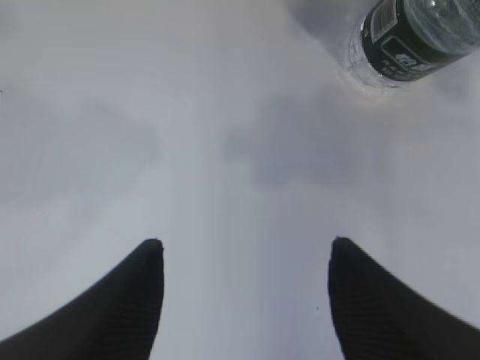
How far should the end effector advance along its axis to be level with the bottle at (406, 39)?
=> 120 mm forward.
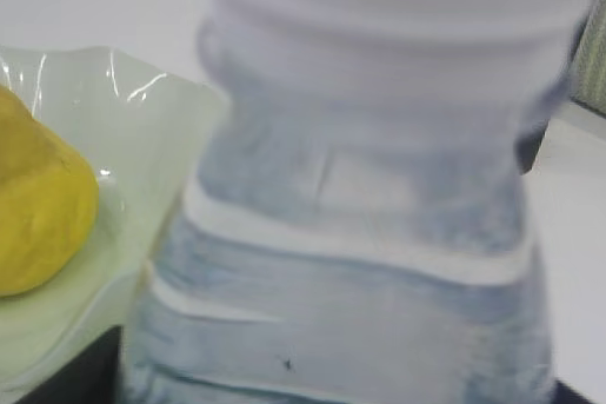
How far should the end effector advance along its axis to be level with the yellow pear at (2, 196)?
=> 103 mm forward.
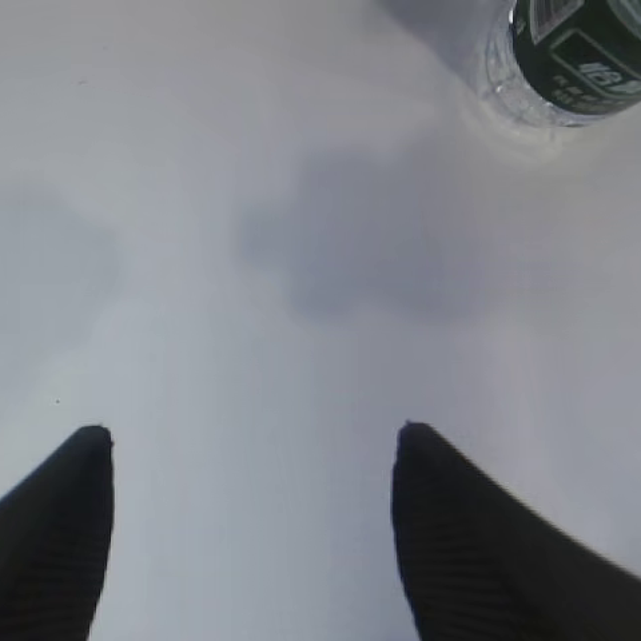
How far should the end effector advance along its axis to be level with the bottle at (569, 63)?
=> 126 mm forward.
